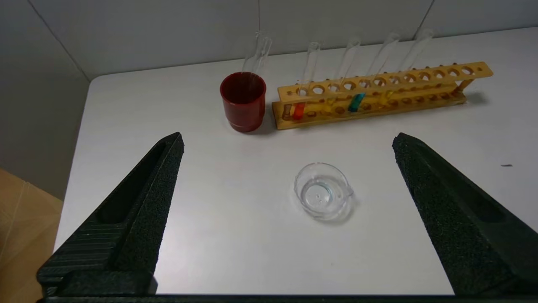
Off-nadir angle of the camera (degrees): 29
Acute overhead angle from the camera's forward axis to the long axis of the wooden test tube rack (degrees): 78
